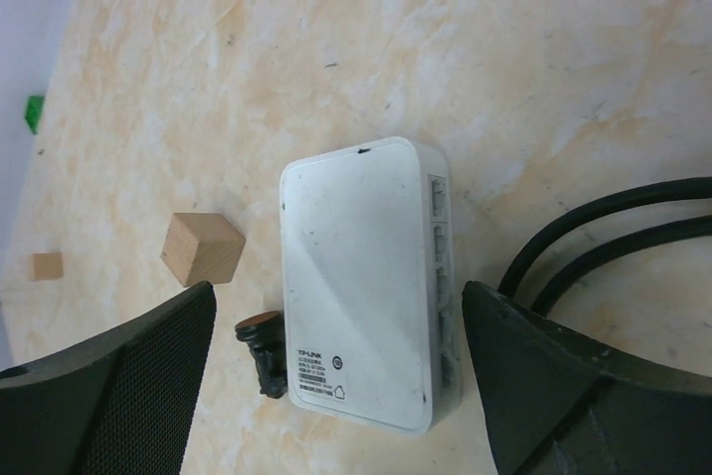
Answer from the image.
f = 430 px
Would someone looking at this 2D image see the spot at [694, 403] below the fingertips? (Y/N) Y
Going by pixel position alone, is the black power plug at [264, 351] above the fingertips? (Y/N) N
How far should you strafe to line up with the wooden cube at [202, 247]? 3 inches left
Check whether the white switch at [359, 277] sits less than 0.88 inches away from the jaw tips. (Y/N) Y
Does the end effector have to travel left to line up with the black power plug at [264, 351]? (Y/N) Y
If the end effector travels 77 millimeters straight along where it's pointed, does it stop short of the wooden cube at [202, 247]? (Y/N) N
